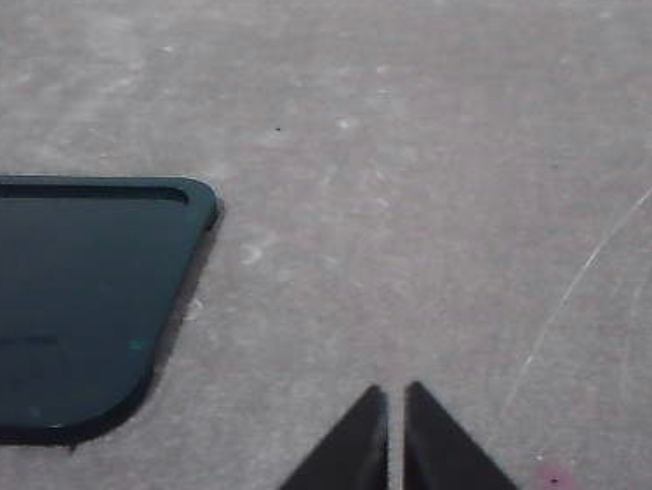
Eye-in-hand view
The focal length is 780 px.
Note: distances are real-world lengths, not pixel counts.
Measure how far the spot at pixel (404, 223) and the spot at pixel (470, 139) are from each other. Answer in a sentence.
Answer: The direct distance between the spot at pixel (404, 223) and the spot at pixel (470, 139) works out to 10 cm.
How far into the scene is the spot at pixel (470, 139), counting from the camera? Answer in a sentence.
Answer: The spot at pixel (470, 139) has a depth from the camera of 44 cm.
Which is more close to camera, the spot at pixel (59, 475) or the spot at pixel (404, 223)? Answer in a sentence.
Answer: Out of the spot at pixel (59, 475) and the spot at pixel (404, 223), closest to the camera is the spot at pixel (59, 475).
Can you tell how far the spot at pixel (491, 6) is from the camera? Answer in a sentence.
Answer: Seen from the camera, the spot at pixel (491, 6) lies at a depth of 63 cm.
